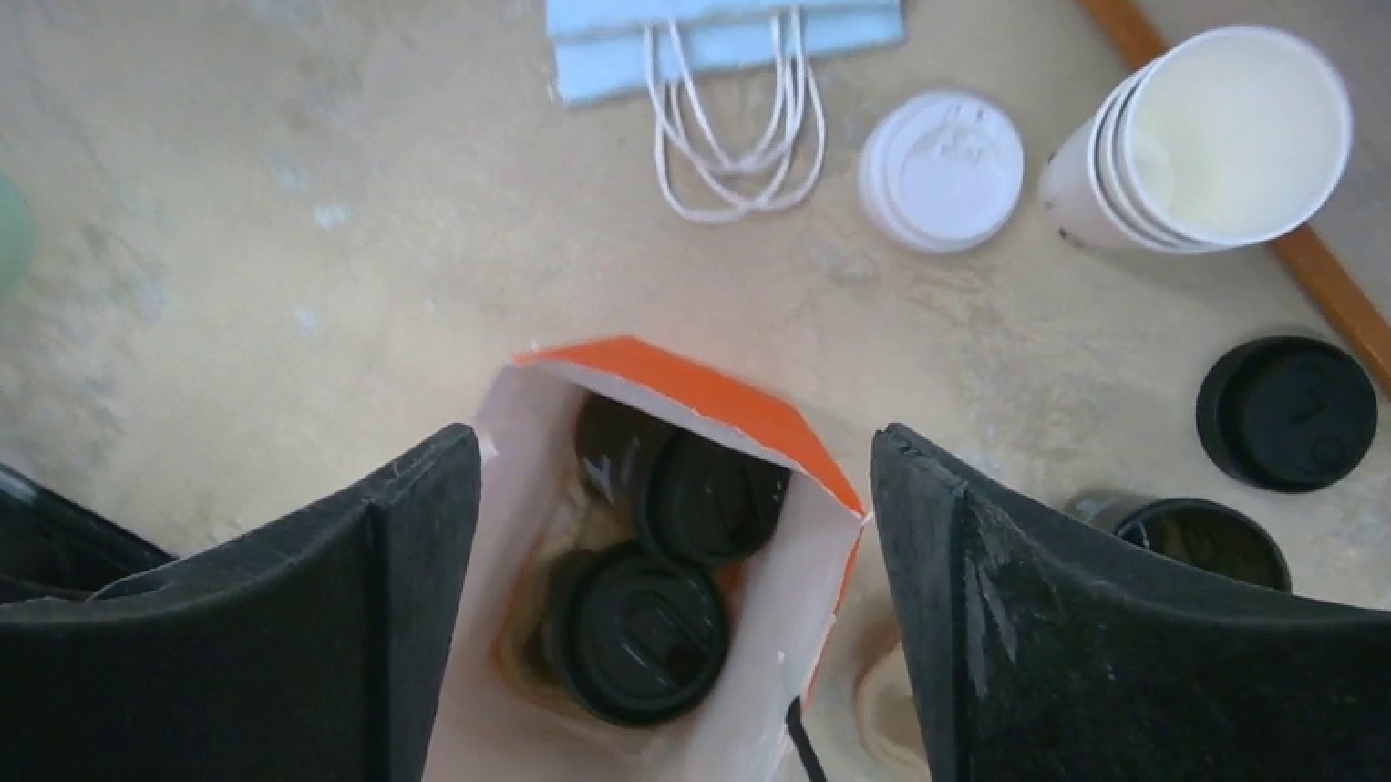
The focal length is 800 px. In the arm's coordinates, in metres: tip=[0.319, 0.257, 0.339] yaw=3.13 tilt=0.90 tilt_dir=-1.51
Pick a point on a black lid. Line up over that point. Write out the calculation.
Black lid: at (1289, 398)
Where the gripper would land: (734, 384)
Gap right in the image ≈ 0.306 m
Gap up in the image ≈ -0.008 m
Image right, in the arm's axes = (cos(yaw), sin(yaw)) = (cos(3.13), sin(3.13)) = (-1.000, 0.012)
Image up, in the arm's axes = (-sin(yaw), cos(yaw)) = (-0.012, -1.000)
Move = gap right · image right + gap up · image up = 0.306 · (-1.000, 0.012) + (-0.008) · (-0.012, -1.000) = (-0.306, 0.012) m
Target = tip + move = (0.319, 0.257) + (-0.306, 0.012) = (0.013, 0.269) m
Distance to move = √((-0.306)² + 0.012²) = 0.306 m
Lined up before moving (within 0.02 m)? 0.306 ≥ 0.02, so no
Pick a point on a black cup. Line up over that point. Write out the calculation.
Black cup: at (699, 494)
Where the gripper would land: (734, 384)
Gap right in the image ≈ -0.012 m
Gap up in the image ≈ -0.047 m
Image right, in the arm's axes = (cos(yaw), sin(yaw)) = (cos(3.13), sin(3.13)) = (-1.000, 0.012)
Image up, in the arm's axes = (-sin(yaw), cos(yaw)) = (-0.012, -1.000)
Move = gap right · image right + gap up · image up = -0.012 · (-1.000, 0.012) + (-0.047) · (-0.012, -1.000) = (0.013, 0.047) m
Target = tip + move = (0.319, 0.257) + (0.013, 0.047) = (0.332, 0.304) m
Distance to move = √(0.013² + 0.047²) = 0.049 m
Lined up before moving (within 0.02 m)? 0.049 ≥ 0.02, so no
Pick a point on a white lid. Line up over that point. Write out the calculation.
White lid: at (939, 170)
Where the gripper would land: (734, 384)
Gap right in the image ≈ 0.117 m
Gap up in the image ≈ 0.119 m
Image right, in the arm's axes = (cos(yaw), sin(yaw)) = (cos(3.13), sin(3.13)) = (-1.000, 0.012)
Image up, in the arm's axes = (-sin(yaw), cos(yaw)) = (-0.012, -1.000)
Move = gap right · image right + gap up · image up = 0.117 · (-1.000, 0.012) + 0.119 · (-0.012, -1.000) = (-0.118, -0.118) m
Target = tip + move = (0.319, 0.257) + (-0.118, -0.118) = (0.201, 0.139) m
Distance to move = √((-0.118)² + (-0.118)²) = 0.167 m
Lined up before moving (within 0.02 m)? 0.167 ≥ 0.02, so no
